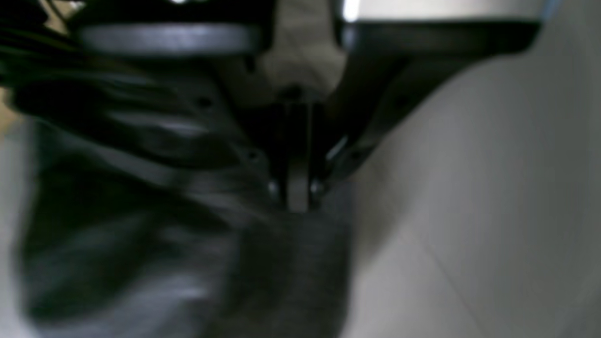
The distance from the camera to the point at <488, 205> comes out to 28.3 centimeters.
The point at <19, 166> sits 18.6 centimeters from the camera.
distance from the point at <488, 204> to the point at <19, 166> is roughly 41.8 centimeters
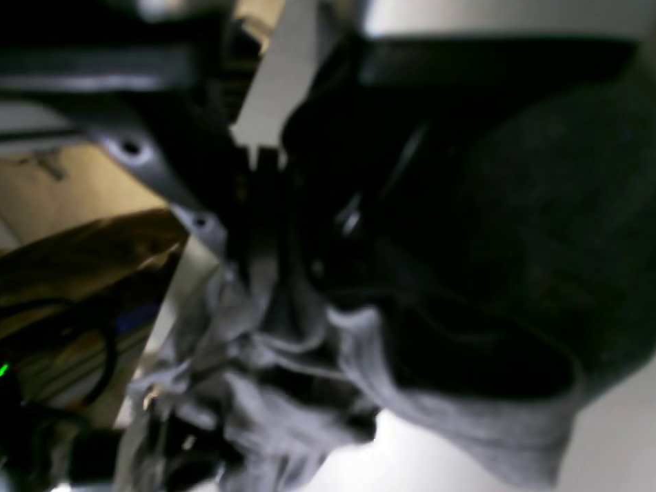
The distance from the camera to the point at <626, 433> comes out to 19.3 centimeters.
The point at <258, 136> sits 24.4 centimeters from the camera.
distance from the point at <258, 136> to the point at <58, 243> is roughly 87.2 centimeters
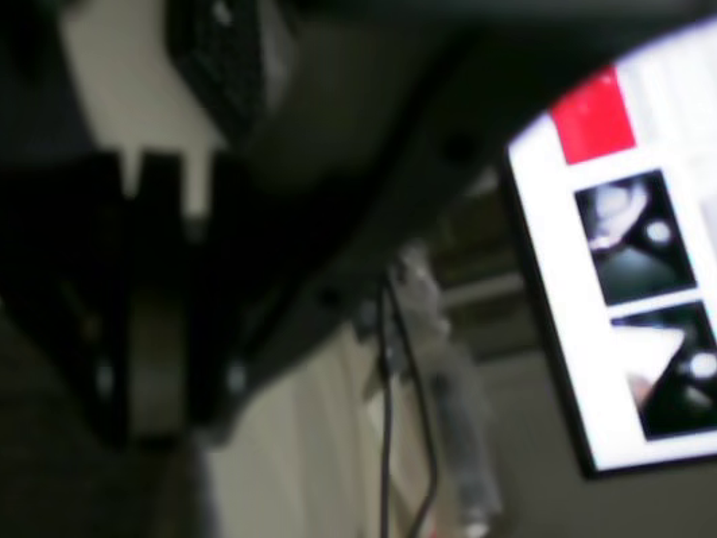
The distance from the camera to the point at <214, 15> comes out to 54.2 centimeters.
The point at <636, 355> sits 66.6 centimeters from the camera.
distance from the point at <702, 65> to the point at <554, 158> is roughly 12.1 centimeters
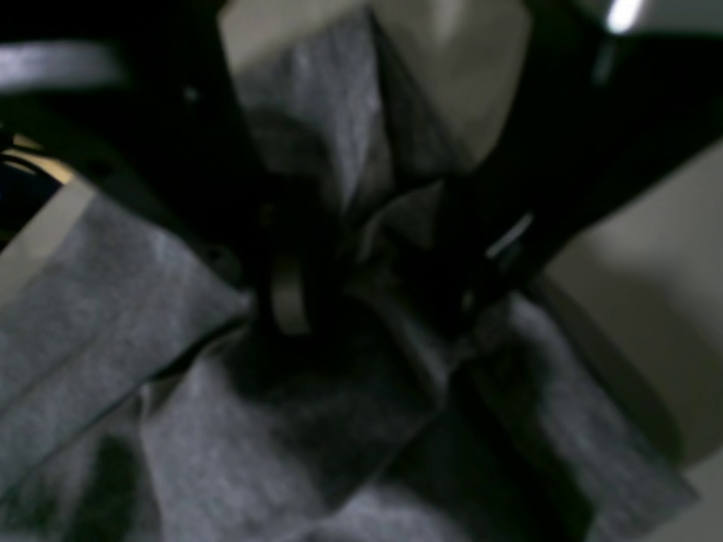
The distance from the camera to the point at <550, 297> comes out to 9.7 centimeters.
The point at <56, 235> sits 17.2 centimeters from the camera.
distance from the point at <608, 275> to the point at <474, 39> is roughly 8.1 centimeters
